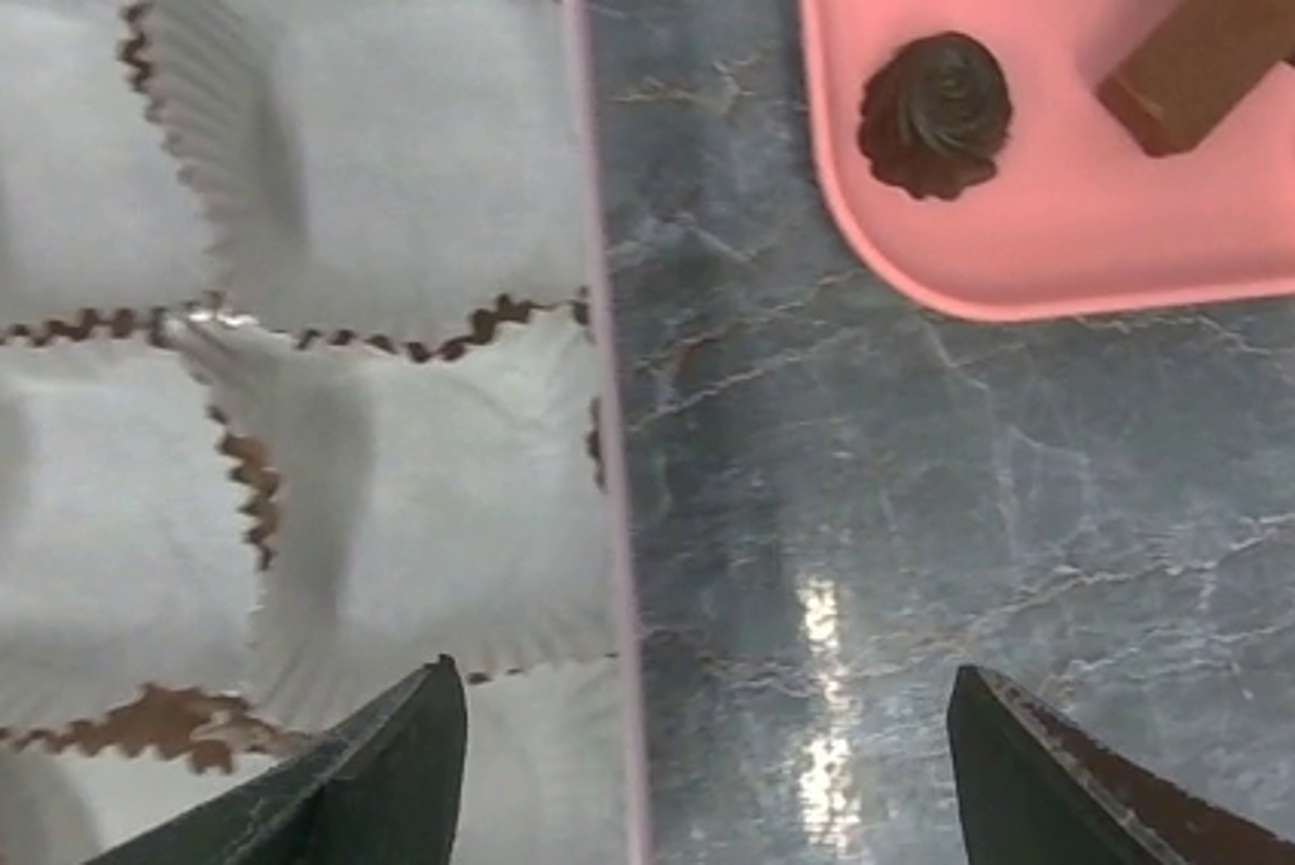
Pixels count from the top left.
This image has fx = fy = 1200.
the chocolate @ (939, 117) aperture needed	3 centimeters
